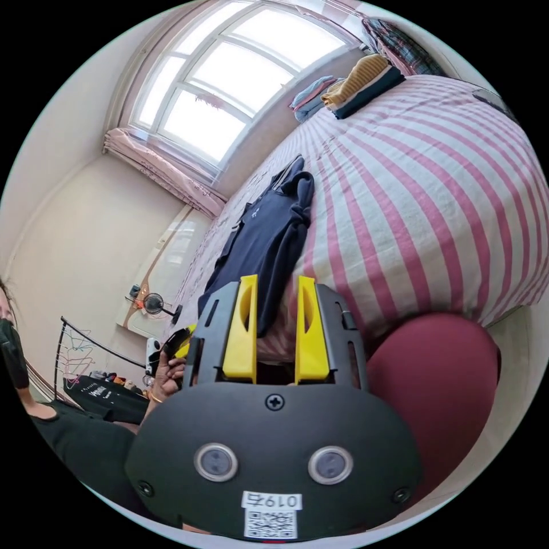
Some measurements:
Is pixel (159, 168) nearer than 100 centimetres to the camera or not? no
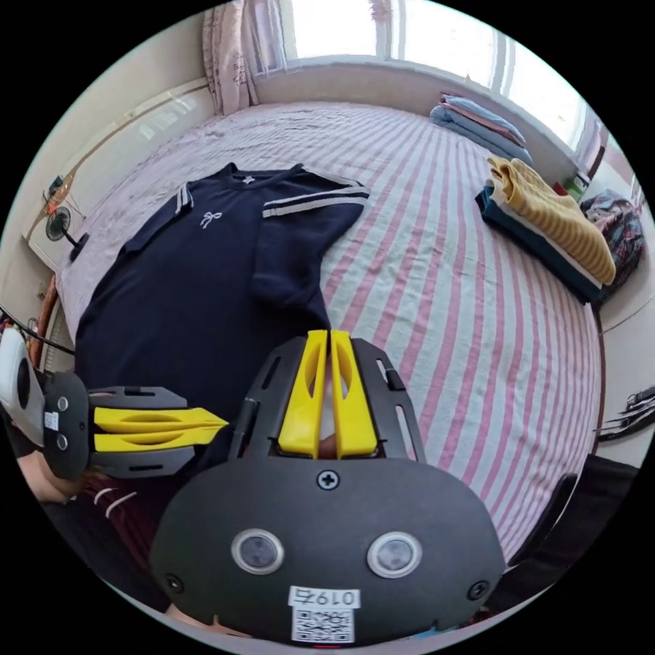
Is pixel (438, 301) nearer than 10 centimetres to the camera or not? no
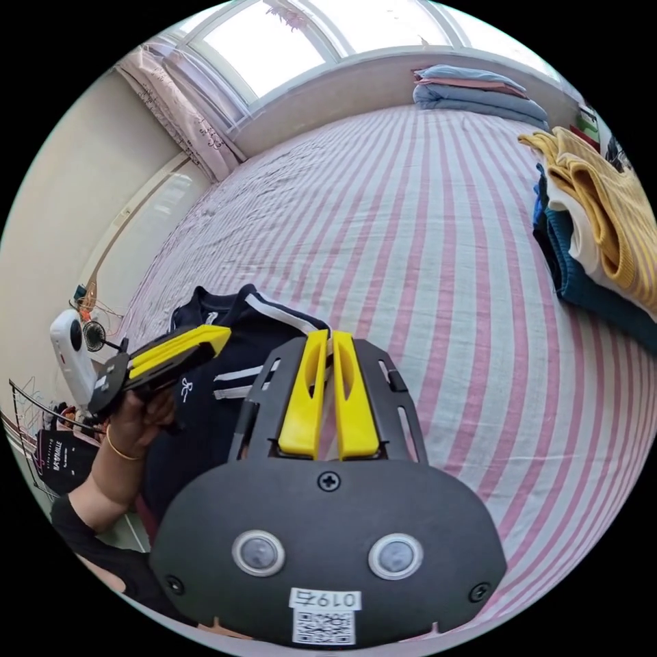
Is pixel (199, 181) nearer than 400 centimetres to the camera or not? yes
